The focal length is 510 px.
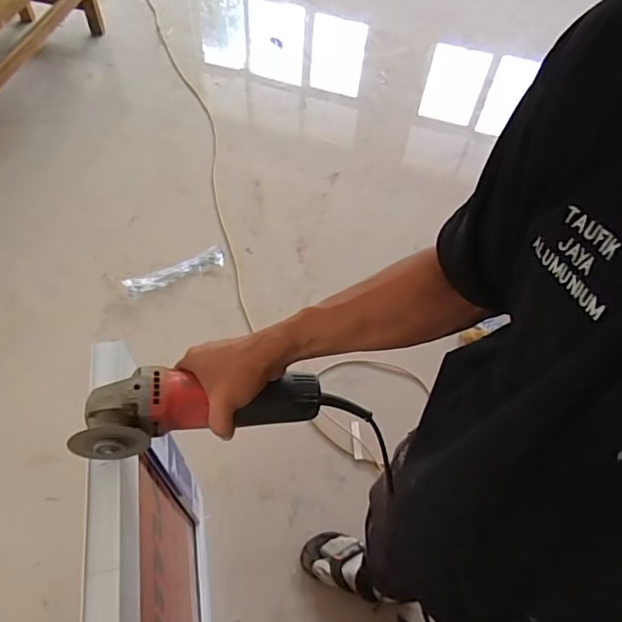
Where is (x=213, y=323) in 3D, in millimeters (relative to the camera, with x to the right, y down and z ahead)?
(-297, 39, 1551)

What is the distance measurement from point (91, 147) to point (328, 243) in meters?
1.014

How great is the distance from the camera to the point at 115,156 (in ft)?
6.570

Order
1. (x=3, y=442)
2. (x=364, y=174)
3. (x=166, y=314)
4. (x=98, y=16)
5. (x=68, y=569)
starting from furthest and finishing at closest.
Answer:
(x=98, y=16)
(x=364, y=174)
(x=166, y=314)
(x=3, y=442)
(x=68, y=569)

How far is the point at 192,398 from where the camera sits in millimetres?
534

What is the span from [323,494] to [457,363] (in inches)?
35.58

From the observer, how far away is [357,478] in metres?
1.359

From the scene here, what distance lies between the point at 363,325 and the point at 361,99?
2143 mm

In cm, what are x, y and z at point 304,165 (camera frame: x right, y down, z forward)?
(-2.6, -56.2, 197.2)

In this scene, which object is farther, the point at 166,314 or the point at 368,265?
the point at 368,265

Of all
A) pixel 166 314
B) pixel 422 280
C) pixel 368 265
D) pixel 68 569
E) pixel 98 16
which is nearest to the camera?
pixel 422 280

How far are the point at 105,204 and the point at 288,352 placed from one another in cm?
154.0

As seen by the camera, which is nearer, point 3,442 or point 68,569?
point 68,569

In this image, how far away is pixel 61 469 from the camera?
1318mm

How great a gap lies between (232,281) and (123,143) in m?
0.830

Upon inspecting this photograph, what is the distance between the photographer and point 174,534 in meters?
1.168

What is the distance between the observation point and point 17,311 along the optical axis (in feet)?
5.369

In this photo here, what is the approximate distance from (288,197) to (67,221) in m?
0.777

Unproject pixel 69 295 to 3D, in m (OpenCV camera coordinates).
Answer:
(-0.807, -0.053, 1.707)

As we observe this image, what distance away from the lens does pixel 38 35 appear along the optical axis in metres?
2.096

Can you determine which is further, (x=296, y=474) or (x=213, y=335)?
(x=213, y=335)

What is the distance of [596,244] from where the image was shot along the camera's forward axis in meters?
0.243

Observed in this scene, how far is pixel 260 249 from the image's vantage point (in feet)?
5.698
